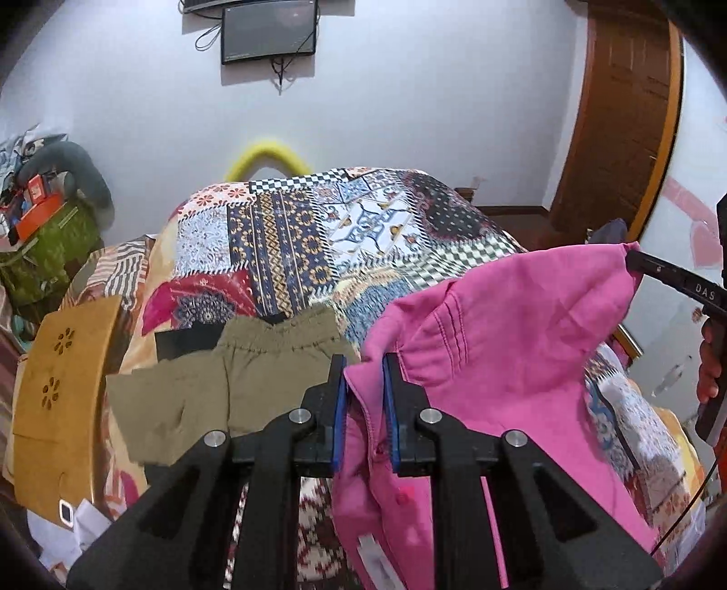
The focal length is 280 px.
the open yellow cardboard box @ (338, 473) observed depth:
can't see any open yellow cardboard box
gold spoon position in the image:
gold spoon not found
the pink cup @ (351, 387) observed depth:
no pink cup visible
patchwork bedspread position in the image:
(318, 236)
